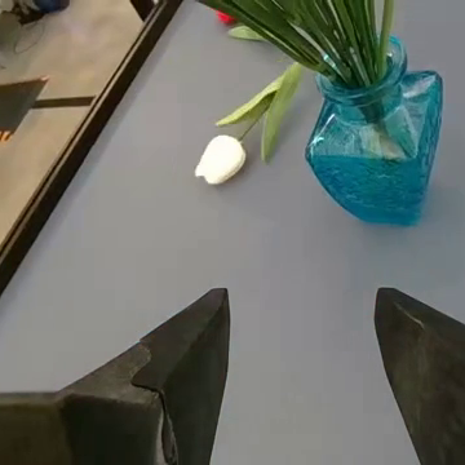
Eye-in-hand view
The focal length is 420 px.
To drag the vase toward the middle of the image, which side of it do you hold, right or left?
left
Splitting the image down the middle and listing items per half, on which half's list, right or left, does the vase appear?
right
